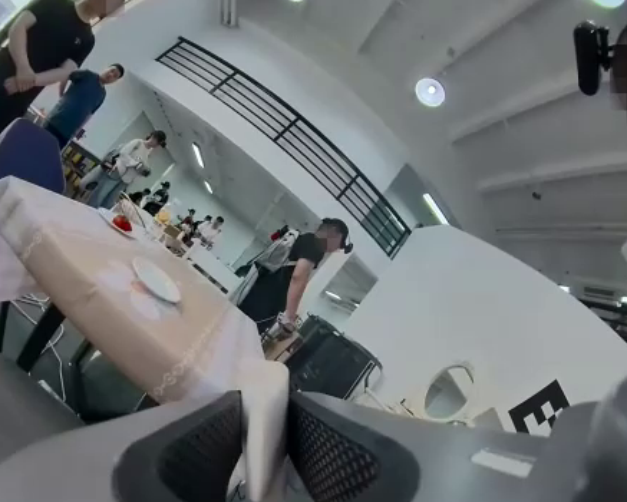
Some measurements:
Input: Work out which of the plate seen at (x=157, y=278) and pixel (x=385, y=227) is closer to the camera.
A: pixel (x=385, y=227) B: the plate seen at (x=157, y=278)
Output: B: the plate seen at (x=157, y=278)
Input: What's the distance to pixel (x=456, y=230) from the camera position?
A: 1.76 meters B: 3.43 meters
Output: B: 3.43 meters
Input: Tell me how far into the scene pixel (x=355, y=194) sits, measured from the camera.
A: 3.98 meters B: 6.74 meters
Output: A: 3.98 meters
Input: I need to know: is pixel (x=452, y=304) nearer the camera than pixel (x=322, y=274) is?
A: Yes B: No
Output: A: Yes
